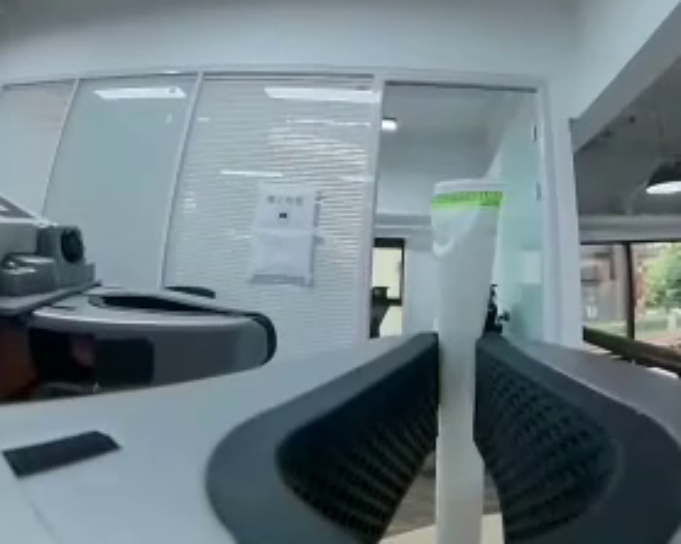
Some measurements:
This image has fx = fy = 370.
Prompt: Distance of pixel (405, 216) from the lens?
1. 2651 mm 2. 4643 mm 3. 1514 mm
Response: 2

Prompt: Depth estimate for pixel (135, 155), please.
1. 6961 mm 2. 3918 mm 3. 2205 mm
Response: 3

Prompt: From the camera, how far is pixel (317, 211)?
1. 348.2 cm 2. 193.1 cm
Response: 2

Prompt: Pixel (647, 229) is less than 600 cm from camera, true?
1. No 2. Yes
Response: 2

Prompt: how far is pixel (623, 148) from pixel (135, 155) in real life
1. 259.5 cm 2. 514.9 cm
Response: 2

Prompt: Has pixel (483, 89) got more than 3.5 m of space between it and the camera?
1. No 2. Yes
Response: 1

